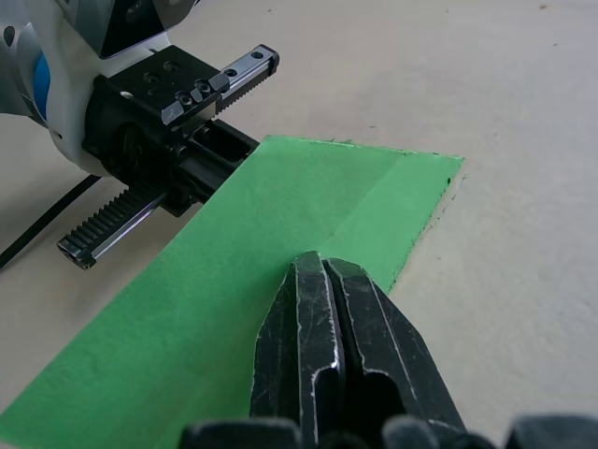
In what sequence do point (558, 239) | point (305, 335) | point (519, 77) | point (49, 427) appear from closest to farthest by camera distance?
point (305, 335) → point (49, 427) → point (558, 239) → point (519, 77)

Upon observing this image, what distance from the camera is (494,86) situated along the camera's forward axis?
17.6 centimetres

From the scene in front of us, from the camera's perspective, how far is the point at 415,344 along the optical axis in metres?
0.07

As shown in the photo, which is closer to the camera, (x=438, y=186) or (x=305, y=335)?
(x=305, y=335)

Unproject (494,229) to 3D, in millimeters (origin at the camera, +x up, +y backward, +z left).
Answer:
(-3, -127, -69)

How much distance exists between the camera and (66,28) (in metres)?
0.12

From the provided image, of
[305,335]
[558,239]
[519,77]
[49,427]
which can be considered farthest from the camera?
[519,77]

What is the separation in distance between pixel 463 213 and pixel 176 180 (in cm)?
11.1

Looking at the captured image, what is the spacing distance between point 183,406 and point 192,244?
4.9 cm

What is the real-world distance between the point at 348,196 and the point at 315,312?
61 millimetres

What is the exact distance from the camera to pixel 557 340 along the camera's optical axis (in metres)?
0.10

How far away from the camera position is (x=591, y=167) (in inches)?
5.15

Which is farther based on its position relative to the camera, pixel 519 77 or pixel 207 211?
pixel 519 77

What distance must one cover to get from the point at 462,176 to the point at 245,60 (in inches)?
4.07

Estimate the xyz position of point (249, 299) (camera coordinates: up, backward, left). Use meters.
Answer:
(-0.023, -0.107, 0.014)

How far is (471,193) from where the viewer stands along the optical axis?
0.14m

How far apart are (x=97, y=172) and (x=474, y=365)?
6.30 inches

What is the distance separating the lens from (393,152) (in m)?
0.13

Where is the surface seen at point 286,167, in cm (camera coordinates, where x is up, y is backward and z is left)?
(1.9, -13.1, 0.5)

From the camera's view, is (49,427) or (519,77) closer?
(49,427)

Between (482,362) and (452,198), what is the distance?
61mm

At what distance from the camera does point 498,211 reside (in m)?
0.13

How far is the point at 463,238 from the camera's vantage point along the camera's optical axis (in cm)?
12.8
